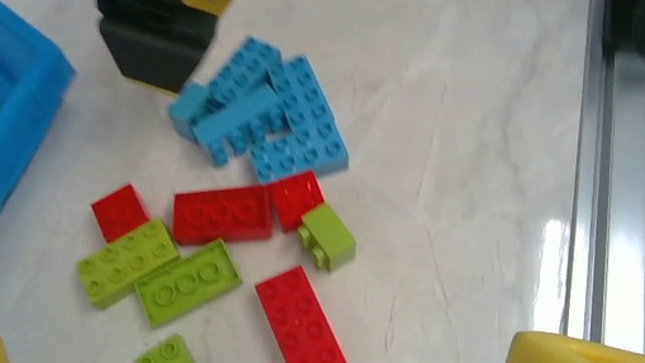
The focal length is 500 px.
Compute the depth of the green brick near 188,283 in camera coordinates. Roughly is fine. 32 cm
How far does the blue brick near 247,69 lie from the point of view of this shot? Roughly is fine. 38 cm
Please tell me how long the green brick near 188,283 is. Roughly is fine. 6 cm
